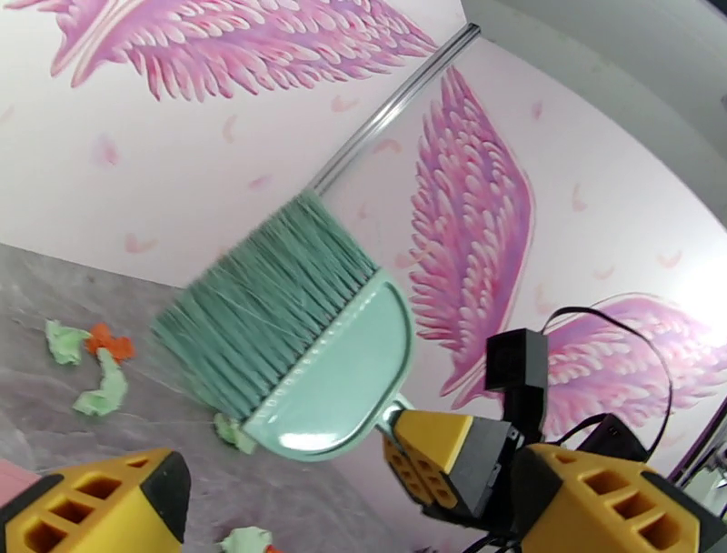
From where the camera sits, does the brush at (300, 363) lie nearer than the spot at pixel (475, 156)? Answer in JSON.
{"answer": true}
